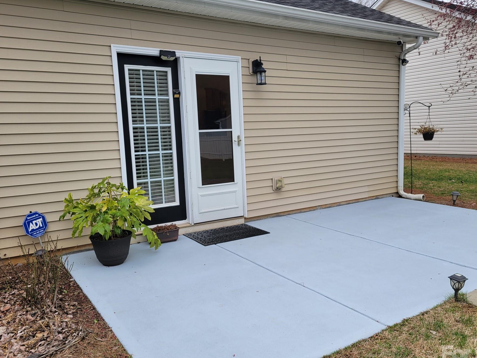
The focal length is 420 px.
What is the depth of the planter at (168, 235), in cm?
493.1
